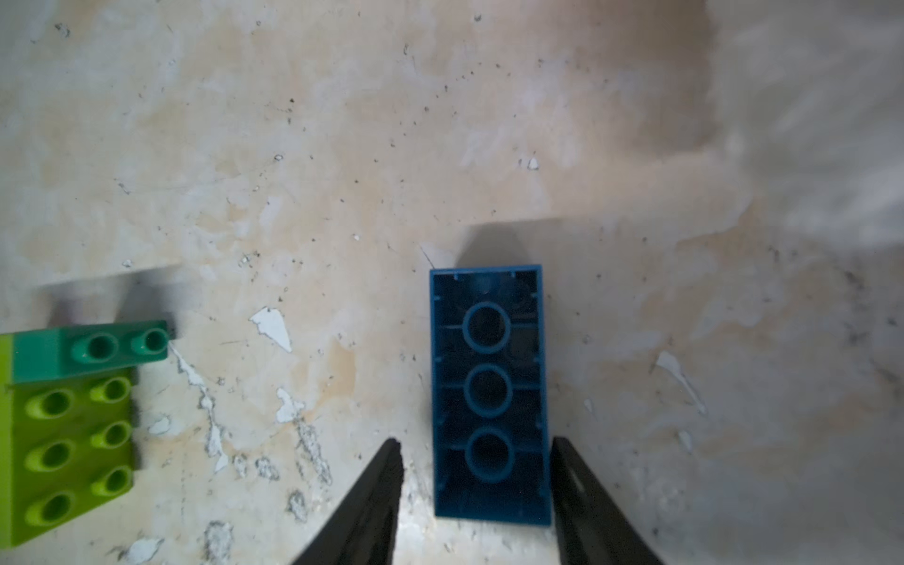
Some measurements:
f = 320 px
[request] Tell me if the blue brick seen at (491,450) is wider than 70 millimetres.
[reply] no
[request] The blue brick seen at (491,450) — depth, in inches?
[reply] 3.7 inches
